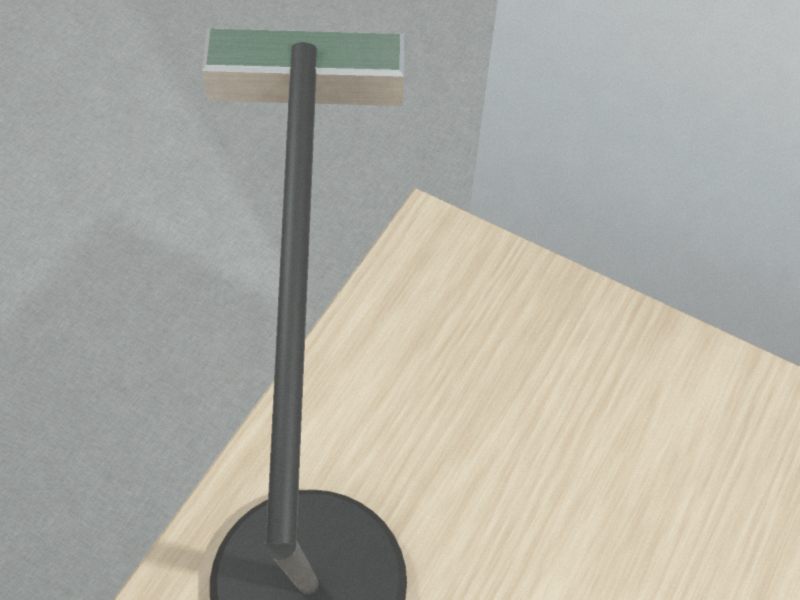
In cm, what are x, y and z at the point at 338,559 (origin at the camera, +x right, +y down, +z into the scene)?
(-3.5, 14.9, 65.4)

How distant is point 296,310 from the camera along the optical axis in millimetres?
466

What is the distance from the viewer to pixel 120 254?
1.93 m

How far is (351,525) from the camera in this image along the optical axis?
0.67 meters

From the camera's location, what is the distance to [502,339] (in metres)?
0.76

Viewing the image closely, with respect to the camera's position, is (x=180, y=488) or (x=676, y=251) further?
(x=180, y=488)

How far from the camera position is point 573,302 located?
77.8cm

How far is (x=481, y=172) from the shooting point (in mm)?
1006

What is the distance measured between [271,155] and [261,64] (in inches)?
61.81

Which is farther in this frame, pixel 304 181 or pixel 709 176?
pixel 709 176

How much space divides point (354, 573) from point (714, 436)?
24.9 cm

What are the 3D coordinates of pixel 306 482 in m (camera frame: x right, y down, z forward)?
(-0.058, 0.112, 0.699)

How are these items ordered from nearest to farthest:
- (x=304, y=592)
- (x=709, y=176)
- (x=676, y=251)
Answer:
(x=304, y=592) → (x=709, y=176) → (x=676, y=251)

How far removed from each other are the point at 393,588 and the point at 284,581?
62mm

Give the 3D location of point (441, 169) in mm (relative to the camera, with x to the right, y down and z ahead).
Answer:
(75, -236, 2053)

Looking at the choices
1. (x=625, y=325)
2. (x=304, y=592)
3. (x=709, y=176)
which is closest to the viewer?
(x=304, y=592)

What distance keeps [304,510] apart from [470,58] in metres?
1.66

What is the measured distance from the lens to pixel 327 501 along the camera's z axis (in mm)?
673

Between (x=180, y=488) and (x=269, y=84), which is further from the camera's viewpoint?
(x=180, y=488)

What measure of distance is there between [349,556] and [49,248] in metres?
1.42

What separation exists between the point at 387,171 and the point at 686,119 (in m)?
1.24

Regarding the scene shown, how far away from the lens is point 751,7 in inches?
28.98

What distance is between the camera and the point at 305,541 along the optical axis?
65.9 cm
